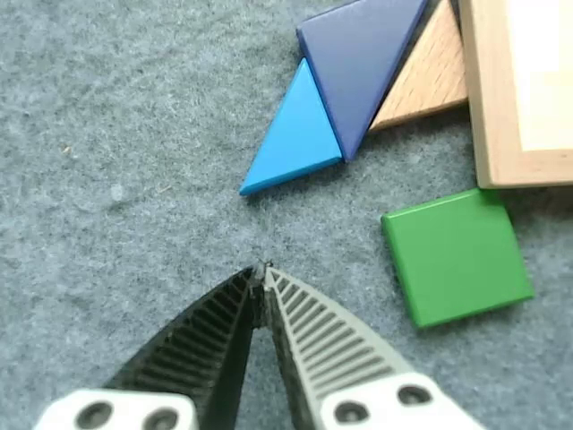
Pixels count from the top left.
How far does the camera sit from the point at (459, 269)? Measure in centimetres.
about 11.8 cm
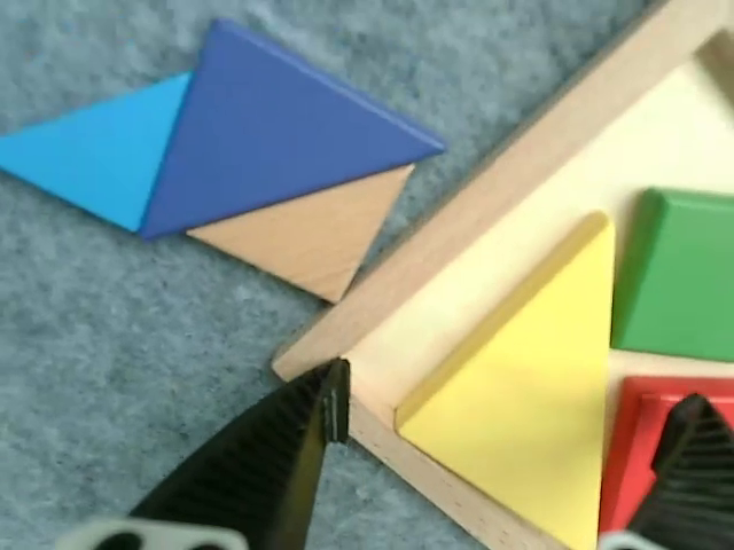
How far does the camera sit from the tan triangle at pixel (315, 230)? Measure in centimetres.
about 10.5 cm
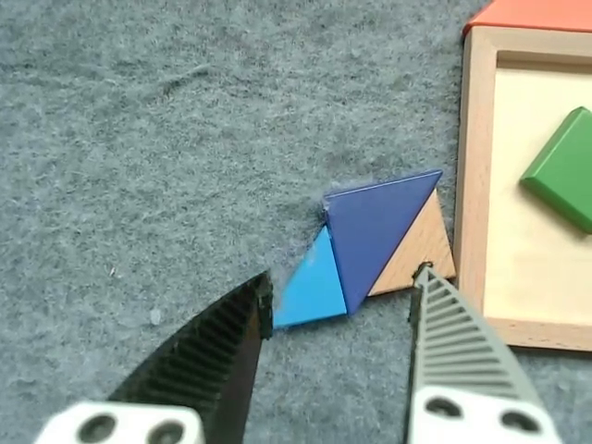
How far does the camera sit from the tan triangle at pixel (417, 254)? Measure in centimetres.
about 15.8 cm
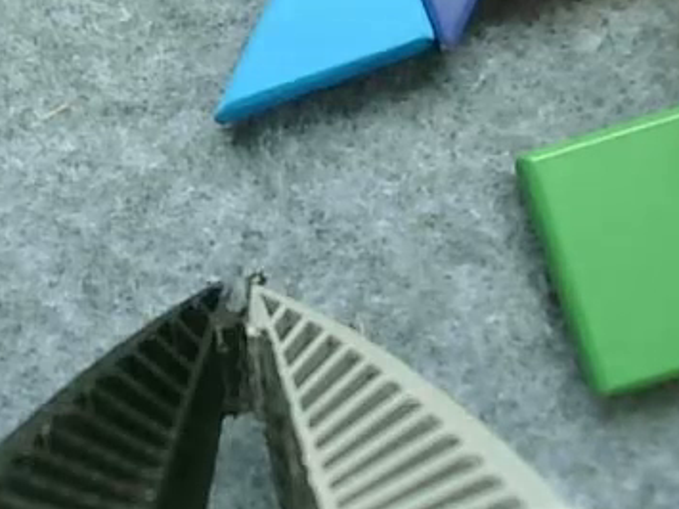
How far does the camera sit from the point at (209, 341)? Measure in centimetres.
about 11.5 cm
